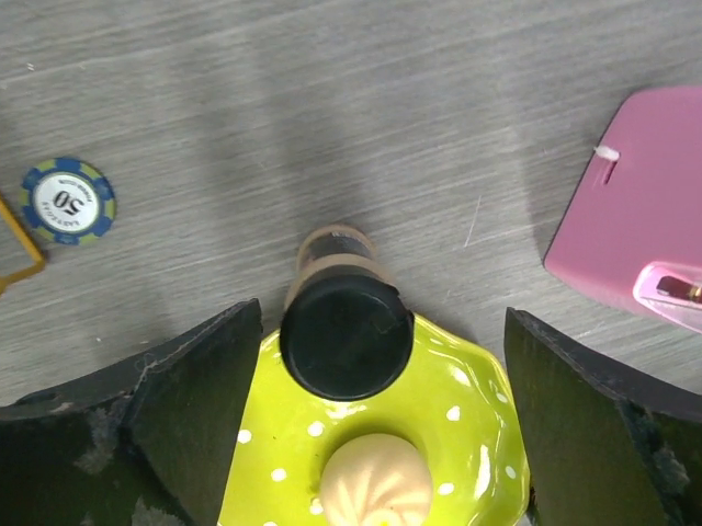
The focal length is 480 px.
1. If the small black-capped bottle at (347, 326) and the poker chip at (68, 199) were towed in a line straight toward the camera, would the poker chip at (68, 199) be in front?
no
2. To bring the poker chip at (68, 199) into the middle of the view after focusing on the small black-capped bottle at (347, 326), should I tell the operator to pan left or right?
left
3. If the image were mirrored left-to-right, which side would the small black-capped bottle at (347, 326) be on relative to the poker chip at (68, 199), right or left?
left
